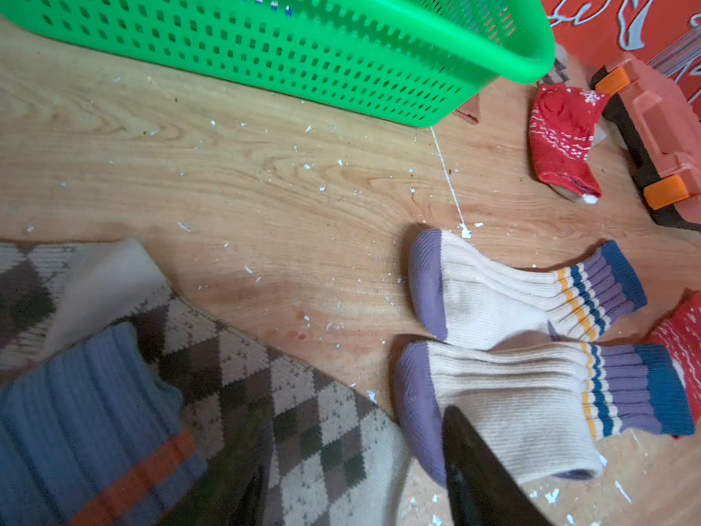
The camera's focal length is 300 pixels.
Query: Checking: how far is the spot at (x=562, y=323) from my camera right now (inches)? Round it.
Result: roughly 10in
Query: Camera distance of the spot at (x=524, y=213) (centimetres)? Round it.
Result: roughly 29cm
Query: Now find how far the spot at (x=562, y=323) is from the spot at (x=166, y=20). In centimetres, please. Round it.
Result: roughly 33cm
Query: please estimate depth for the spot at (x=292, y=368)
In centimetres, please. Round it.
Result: roughly 16cm
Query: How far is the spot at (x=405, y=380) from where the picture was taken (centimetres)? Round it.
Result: roughly 17cm
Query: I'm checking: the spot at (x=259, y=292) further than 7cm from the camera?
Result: yep
